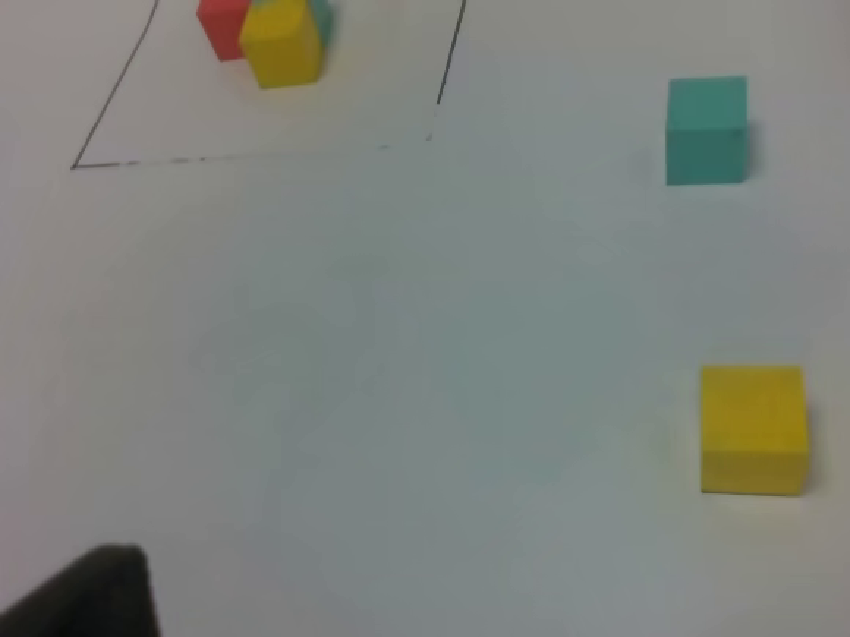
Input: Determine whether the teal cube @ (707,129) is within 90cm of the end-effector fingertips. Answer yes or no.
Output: yes
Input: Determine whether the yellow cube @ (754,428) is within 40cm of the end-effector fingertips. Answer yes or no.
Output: yes
